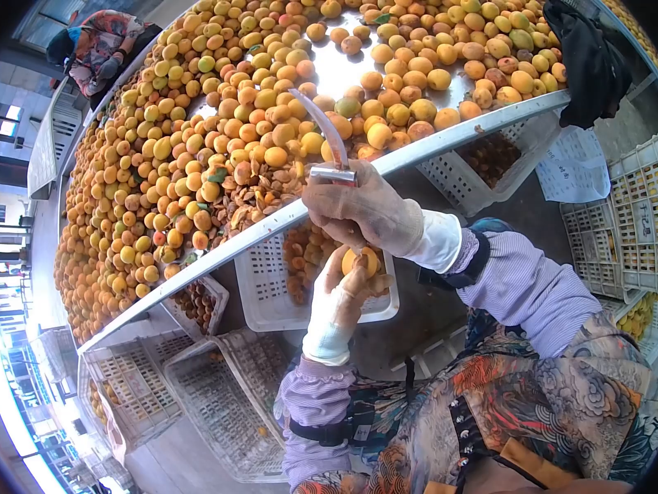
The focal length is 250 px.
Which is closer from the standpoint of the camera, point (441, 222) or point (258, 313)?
point (441, 222)

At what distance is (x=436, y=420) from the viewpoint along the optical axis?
244 mm

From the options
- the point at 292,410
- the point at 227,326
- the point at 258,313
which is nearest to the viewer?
the point at 292,410

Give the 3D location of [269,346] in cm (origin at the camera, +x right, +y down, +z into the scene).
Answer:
(-20.5, 33.9, 80.3)

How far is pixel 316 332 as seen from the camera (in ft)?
0.947

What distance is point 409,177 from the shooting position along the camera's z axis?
760mm

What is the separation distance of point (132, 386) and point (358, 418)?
75.8cm

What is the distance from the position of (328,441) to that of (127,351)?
80.5 centimetres

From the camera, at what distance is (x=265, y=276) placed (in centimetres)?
68.4

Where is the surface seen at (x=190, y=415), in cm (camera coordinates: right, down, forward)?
(-47.7, 57.6, 62.6)

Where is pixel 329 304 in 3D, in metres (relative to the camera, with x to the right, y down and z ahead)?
(0.001, 0.066, 0.286)

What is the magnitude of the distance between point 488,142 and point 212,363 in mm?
1274

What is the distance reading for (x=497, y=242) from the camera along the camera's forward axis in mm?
227

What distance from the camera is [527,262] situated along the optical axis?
20.6 centimetres

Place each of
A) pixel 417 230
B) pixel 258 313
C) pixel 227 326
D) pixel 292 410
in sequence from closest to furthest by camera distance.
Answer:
pixel 417 230 < pixel 292 410 < pixel 258 313 < pixel 227 326

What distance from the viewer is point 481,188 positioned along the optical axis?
1.485 feet

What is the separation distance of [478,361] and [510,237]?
0.198m

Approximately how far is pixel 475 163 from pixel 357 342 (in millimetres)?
644

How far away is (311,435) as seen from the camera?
26.7cm

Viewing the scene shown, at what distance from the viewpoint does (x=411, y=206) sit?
222 millimetres

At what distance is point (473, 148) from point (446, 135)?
1.438ft
